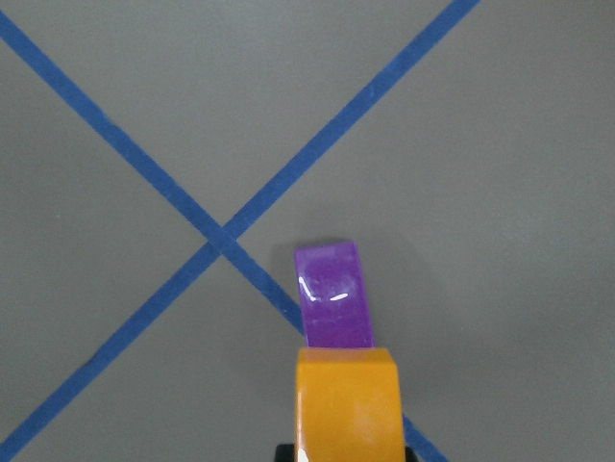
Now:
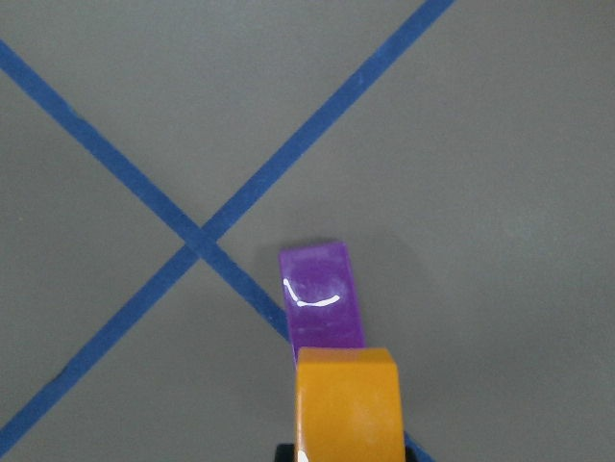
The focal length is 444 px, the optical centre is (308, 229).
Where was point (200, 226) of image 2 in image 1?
[221, 225]
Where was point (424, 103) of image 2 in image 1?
[430, 114]
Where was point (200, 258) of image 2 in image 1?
[221, 255]
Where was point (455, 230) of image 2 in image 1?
[457, 232]
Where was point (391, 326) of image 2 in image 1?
[397, 321]
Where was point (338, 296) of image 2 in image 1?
[349, 292]
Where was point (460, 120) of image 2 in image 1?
[464, 130]
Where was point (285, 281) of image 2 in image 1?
[300, 278]
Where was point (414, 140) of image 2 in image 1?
[421, 148]
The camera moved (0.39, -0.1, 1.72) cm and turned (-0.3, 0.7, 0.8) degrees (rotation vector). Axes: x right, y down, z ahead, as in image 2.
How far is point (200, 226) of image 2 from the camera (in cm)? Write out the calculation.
Same point in image 1: (221, 225)
Lens distortion: small
With the camera's turn undone = (221, 225) rotated by (0.3, -0.7, -0.8) degrees = (215, 224)
Shift in x = 215 - 200 = 15 px
Pixels from centre = 215 - 308 = -93 px
Depth = (focal length * move right - pixels from centre * move ahead) / shift = (444 * 0.39 - (-93) * 1.72) / 15 = (173.16 - (-159.96)) / 15 = 333.12 / 15 = 22.2 cm
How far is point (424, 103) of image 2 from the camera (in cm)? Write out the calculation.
Same point in image 1: (430, 114)
Lens distortion: small
With the camera's turn undone = (430, 114) rotated by (0.3, -0.7, -0.8) degrees = (423, 110)
Shift in y = 110 - 103 = 7 px, too small to triangulate
Depth ~ 21.2 cm
